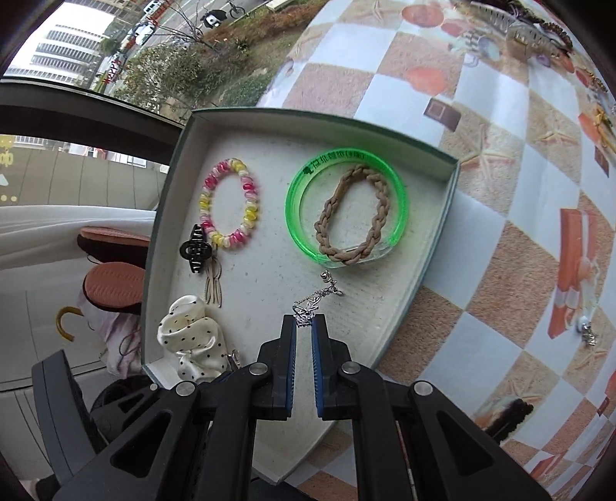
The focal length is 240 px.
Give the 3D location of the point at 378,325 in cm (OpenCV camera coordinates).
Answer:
(5.0, 4.1, 14.4)

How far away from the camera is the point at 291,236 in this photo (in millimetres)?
166

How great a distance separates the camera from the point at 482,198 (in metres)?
0.12

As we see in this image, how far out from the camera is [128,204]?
2.56 metres

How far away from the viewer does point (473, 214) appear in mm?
119

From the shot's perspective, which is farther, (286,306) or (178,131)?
(178,131)

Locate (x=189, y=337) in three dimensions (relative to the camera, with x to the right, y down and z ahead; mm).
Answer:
(-86, 57, 161)

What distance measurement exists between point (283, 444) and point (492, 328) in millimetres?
209

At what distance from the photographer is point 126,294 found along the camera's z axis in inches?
14.61

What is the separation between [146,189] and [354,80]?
3.43 metres

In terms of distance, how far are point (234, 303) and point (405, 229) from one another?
14.2cm

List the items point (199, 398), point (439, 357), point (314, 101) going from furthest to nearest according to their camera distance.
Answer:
point (314, 101) > point (439, 357) > point (199, 398)

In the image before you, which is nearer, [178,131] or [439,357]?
[439,357]

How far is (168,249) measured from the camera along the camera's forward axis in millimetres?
211

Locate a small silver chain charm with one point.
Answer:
(313, 302)

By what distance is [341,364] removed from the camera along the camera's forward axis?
84 millimetres

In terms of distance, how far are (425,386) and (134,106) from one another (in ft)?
2.22

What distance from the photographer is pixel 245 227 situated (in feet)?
0.57
